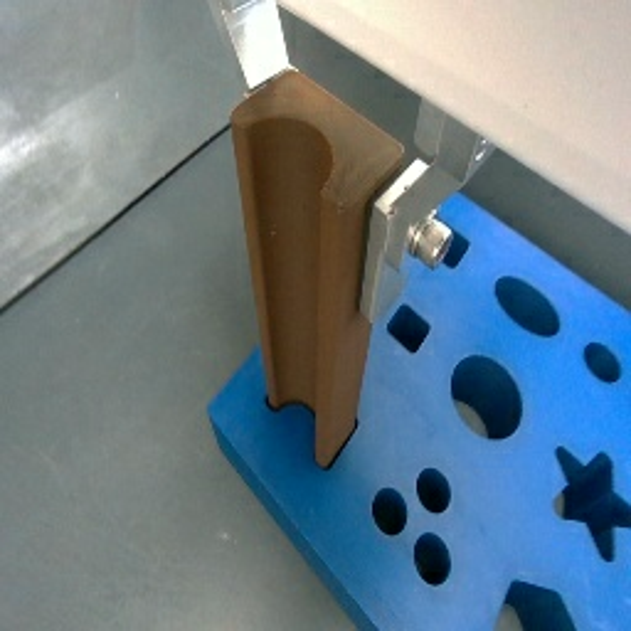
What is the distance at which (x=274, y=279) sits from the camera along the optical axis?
0.566 ft

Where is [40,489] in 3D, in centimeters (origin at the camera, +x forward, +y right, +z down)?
(25.4, -17.9, 8.7)

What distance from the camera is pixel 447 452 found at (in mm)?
218

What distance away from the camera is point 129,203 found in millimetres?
363

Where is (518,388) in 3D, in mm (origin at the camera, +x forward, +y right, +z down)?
(236, 130, 34)

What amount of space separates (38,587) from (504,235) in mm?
360

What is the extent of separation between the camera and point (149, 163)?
14.70 inches

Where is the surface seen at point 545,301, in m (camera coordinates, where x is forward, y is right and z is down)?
(0.268, 0.167, -0.007)

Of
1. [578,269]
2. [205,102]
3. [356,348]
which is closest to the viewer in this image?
[356,348]

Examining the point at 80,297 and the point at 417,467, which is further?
the point at 80,297

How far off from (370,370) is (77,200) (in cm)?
28.3

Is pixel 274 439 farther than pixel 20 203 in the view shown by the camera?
No

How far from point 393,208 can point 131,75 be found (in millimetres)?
355

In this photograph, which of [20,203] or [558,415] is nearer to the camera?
[558,415]

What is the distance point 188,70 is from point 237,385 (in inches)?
11.30

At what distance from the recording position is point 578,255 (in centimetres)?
29.5

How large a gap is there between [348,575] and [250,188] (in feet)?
0.48

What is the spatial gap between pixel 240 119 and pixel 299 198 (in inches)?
1.17

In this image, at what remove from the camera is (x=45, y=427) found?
273 millimetres

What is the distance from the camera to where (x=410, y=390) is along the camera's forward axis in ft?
0.77

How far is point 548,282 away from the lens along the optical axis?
272mm

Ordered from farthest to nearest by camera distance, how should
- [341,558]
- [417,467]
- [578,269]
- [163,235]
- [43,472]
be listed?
[163,235]
[578,269]
[43,472]
[417,467]
[341,558]

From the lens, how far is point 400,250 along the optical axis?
118mm
